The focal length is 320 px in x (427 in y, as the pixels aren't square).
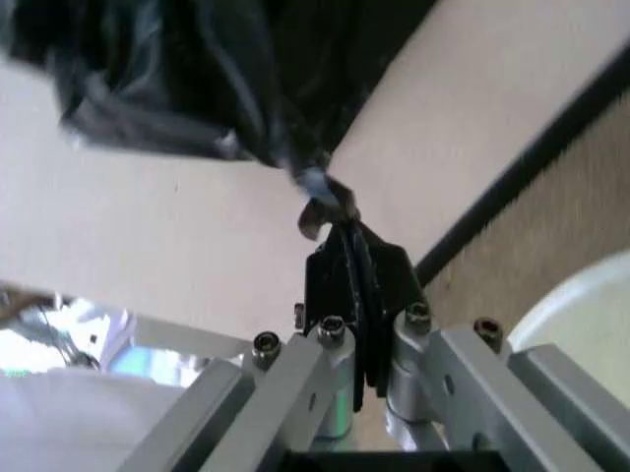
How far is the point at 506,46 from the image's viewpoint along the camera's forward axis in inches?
14.64

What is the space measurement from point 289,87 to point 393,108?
0.155 m

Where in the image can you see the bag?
[198, 69]

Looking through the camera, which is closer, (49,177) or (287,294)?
(49,177)

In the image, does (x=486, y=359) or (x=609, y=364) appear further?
(x=609, y=364)

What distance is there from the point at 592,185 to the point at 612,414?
50.7 cm

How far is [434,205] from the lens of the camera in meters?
0.521

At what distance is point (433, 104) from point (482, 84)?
0.061 meters

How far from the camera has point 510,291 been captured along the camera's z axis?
50.7 centimetres

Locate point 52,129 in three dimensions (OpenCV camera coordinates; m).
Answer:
(-0.308, -0.095, 0.376)

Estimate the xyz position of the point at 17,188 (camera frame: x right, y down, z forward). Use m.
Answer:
(-0.391, -0.047, 0.420)

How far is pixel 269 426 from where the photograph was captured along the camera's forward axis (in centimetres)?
6.2

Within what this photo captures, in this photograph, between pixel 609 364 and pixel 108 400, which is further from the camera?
pixel 108 400

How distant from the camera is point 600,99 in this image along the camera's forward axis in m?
0.425

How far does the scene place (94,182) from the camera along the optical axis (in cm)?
42.7

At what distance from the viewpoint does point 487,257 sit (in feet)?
1.809

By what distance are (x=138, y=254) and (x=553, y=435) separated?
0.568 metres

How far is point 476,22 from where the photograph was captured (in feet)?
1.153
